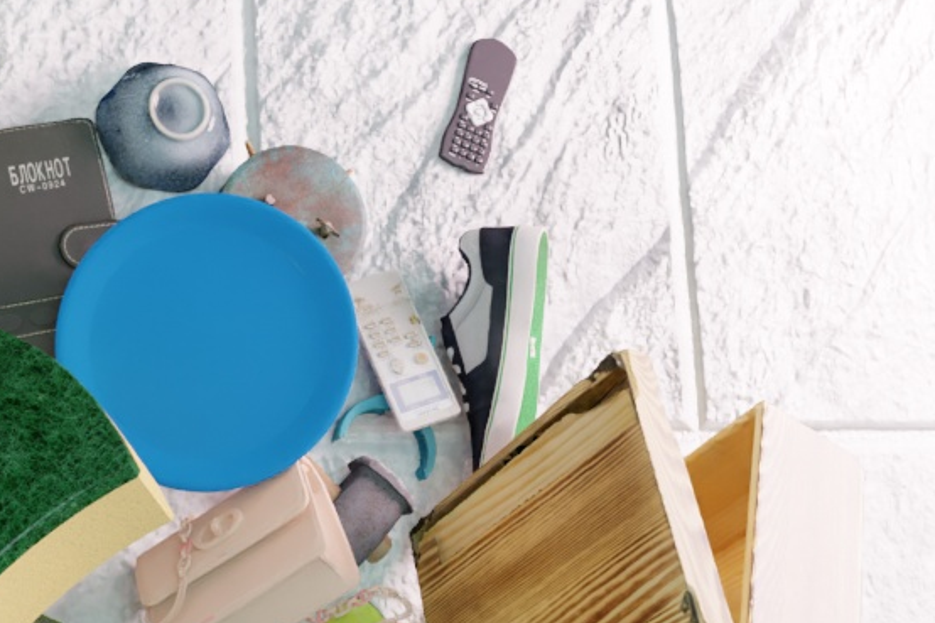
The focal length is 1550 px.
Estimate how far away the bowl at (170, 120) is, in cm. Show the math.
Opposite edges: (94, 127), (229, 127)
Real size ≈ 10.7 cm
Size in the image = 229 - 94 = 135 px
Depth = focal length × real size / size in the image = 1550 × 10.7 / 135 = 122.9 cm
